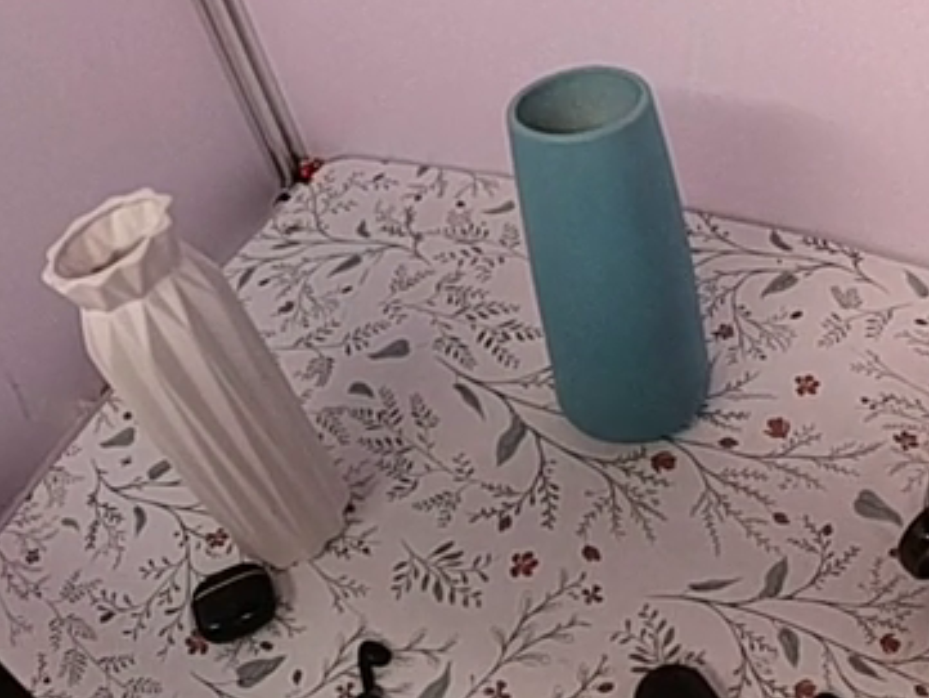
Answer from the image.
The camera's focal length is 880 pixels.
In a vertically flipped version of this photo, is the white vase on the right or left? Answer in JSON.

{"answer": "left"}

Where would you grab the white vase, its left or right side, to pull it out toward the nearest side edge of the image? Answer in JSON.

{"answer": "left"}

